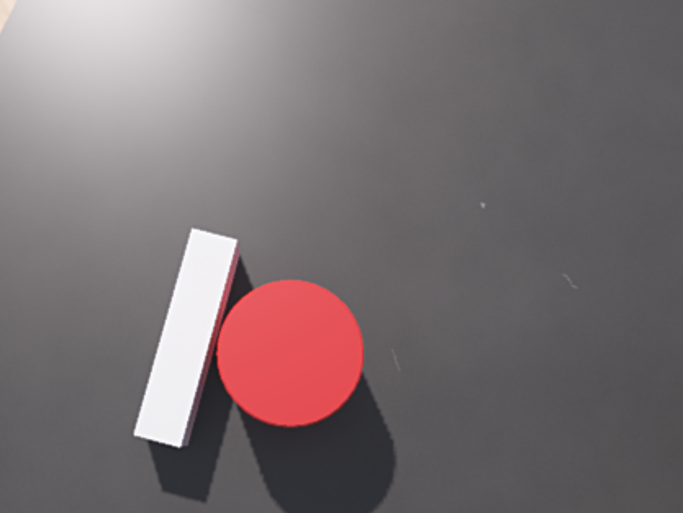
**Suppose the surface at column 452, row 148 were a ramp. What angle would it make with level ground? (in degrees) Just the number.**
0

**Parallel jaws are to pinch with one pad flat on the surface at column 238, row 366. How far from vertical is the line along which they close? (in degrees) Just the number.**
0

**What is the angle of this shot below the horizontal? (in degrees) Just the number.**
78

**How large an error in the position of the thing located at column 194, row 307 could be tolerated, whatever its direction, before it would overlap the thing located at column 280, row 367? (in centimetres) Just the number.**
0.4

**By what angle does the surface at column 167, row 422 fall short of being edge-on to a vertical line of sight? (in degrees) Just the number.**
90

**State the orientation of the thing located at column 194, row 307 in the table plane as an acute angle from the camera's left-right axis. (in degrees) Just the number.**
76

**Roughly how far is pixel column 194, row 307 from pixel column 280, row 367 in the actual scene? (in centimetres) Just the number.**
3.6

